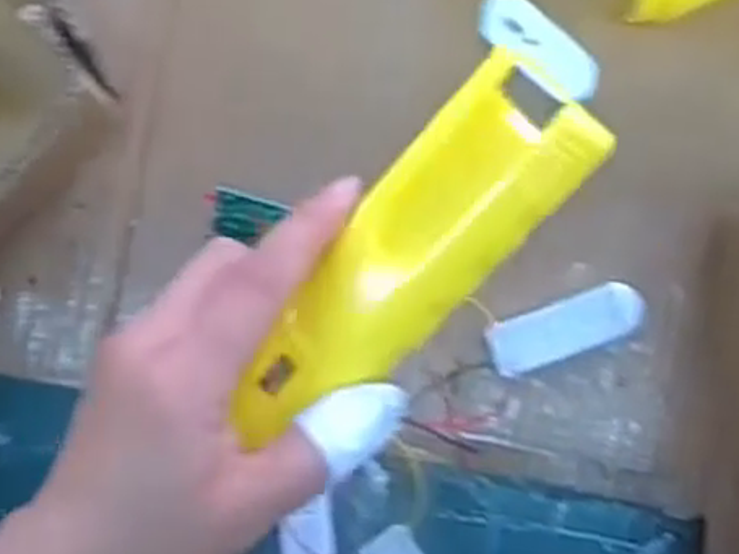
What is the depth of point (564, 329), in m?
0.408
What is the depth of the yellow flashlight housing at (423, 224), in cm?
29.9
